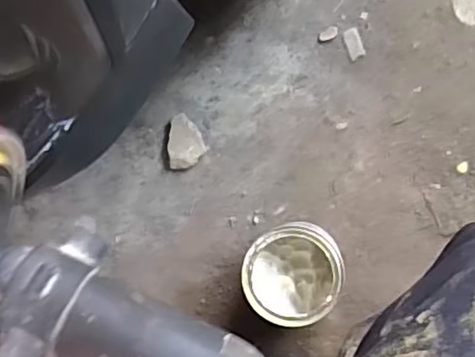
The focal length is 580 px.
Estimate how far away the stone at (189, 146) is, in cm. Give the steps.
Opposite edges: (182, 113), (182, 171)
Real span ≈ 7.6 cm
Apparent span = 171 - 113 = 58 px
Depth = focal length · real span / apparent span = 580 · 7.6 / 58 = 76.0 cm
